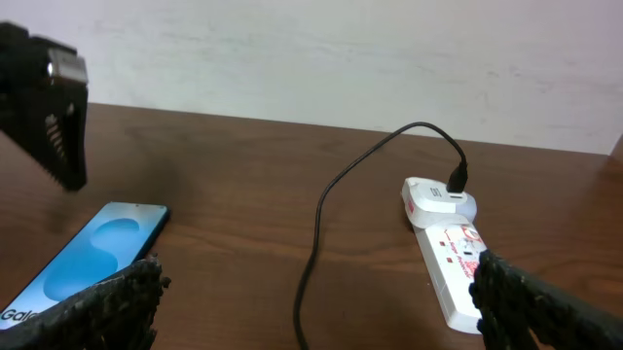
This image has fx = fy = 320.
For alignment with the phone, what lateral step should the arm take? left 7.6 inches
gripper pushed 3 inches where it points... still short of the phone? yes
